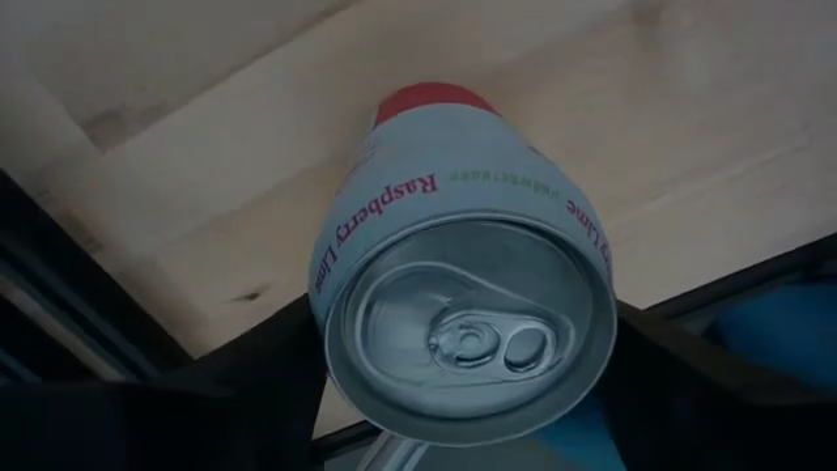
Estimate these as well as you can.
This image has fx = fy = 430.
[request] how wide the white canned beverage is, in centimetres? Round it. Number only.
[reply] 6
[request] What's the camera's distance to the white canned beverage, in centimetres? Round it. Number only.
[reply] 8
